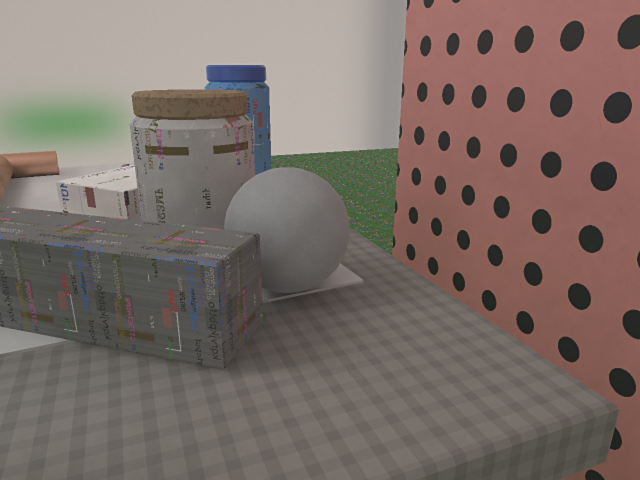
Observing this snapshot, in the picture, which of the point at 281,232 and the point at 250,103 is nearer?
the point at 281,232

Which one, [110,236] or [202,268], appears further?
[110,236]

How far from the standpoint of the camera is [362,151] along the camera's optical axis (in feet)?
17.506

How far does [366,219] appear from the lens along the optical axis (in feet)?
9.619

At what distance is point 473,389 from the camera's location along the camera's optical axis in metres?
0.188

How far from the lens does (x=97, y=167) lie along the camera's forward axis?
59.3cm

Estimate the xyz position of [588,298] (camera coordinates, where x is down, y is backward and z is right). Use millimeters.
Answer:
(54, -452, 249)

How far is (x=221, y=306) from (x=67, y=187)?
0.877 feet

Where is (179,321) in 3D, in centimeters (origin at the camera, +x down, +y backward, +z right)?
(3.3, -19.5, -5.6)

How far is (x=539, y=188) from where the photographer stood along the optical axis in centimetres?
49.0

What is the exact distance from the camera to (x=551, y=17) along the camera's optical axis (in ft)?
1.484

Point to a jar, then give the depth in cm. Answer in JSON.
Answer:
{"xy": [190, 154], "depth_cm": 29.7}

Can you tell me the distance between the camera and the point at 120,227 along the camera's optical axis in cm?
22.2

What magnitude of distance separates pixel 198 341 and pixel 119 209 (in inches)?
8.39

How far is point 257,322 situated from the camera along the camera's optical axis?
0.225 metres

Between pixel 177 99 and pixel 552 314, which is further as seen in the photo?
pixel 552 314

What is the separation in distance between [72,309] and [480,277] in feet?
1.594
